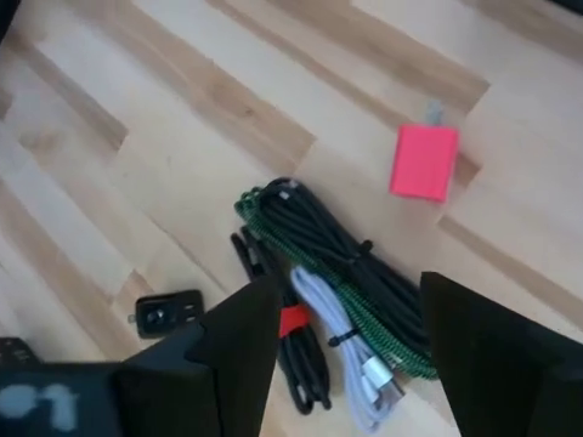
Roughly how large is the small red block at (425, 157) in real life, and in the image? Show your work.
Physical size ≈ 4.0 cm
Edges: (419, 197), (430, 126)
Apparent size = √((430 − 419)² + (197 − 126)²) = 72 px
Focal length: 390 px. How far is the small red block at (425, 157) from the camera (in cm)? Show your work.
Depth = focal length × physical size ÷ apparent size = 390 × 4.0 ÷ 72 = 21.7 cm
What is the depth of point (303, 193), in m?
0.259
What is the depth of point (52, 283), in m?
0.371
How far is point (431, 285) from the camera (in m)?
0.099
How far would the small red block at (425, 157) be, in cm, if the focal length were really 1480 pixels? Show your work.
Depth = focal length × physical size ÷ apparent size = 1480 × 4.0 ÷ 72 = 82.2 cm
